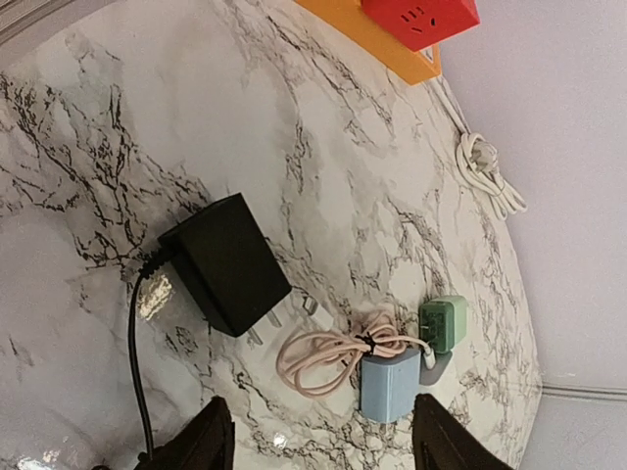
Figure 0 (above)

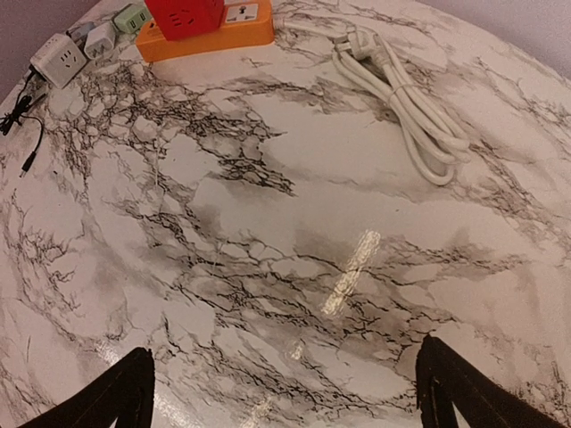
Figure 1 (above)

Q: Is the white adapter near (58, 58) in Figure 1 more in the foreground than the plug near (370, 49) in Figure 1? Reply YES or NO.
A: NO
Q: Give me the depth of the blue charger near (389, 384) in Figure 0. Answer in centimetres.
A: ~19.2cm
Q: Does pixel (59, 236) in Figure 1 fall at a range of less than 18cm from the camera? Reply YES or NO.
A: NO
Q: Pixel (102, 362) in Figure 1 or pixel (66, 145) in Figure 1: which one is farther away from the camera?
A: pixel (66, 145) in Figure 1
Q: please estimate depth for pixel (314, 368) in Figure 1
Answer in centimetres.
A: ~18.5cm
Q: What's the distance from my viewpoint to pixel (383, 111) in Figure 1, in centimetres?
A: ~24.9cm
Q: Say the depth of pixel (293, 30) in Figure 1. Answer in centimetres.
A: ~30.4cm
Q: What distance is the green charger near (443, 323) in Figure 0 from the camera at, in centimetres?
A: ~24.4cm
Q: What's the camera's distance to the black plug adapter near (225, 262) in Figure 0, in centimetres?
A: ~12.4cm
